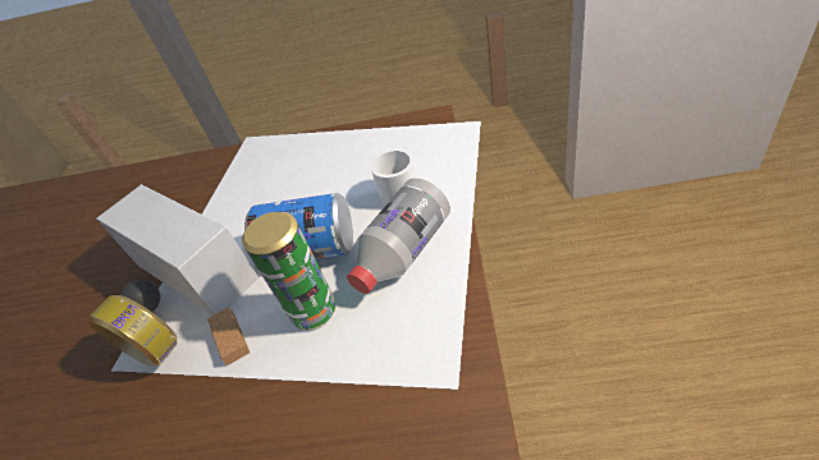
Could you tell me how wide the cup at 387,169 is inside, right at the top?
0.05 m.
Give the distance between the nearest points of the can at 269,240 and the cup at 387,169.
0.14 m.
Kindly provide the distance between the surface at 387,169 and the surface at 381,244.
0.16 m.
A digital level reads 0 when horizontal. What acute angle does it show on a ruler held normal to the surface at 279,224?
90 deg.
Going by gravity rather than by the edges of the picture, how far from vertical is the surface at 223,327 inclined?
90 deg.
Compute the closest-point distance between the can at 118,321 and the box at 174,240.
0.04 m.
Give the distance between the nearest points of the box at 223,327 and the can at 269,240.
0.05 m.
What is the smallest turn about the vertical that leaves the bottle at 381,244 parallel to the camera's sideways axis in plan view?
57 deg.
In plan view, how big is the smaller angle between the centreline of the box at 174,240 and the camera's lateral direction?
35 deg.
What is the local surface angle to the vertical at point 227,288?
0 deg.
